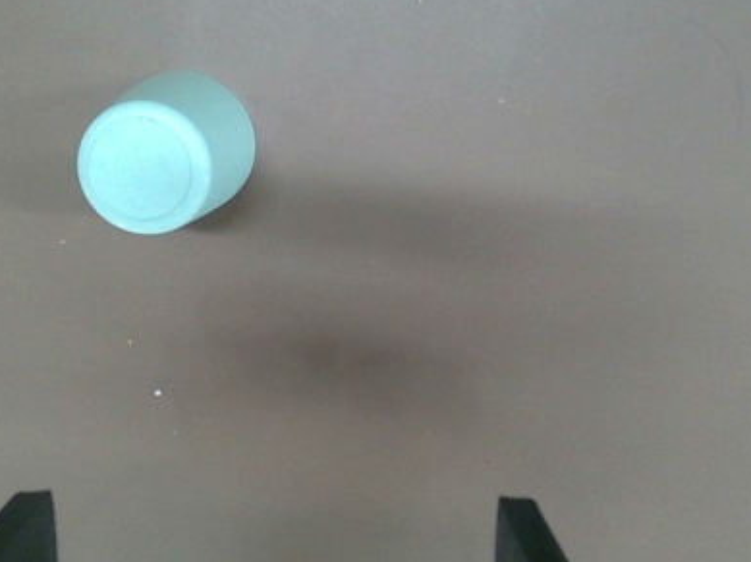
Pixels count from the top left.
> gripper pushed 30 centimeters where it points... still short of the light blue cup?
no
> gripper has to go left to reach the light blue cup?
yes
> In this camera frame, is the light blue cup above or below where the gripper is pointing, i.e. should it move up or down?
up
